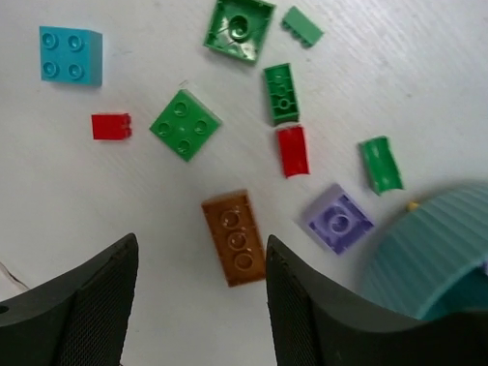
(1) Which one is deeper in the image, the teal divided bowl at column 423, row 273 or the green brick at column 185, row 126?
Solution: the green brick
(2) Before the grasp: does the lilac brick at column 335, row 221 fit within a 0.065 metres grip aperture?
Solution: yep
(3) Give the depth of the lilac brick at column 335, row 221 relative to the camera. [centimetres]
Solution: 23.7 centimetres
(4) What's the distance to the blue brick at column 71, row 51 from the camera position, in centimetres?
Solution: 22.3 centimetres
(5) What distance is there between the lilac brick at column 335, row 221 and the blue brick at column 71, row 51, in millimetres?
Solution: 190 millimetres
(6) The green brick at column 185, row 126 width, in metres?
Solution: 0.031 metres
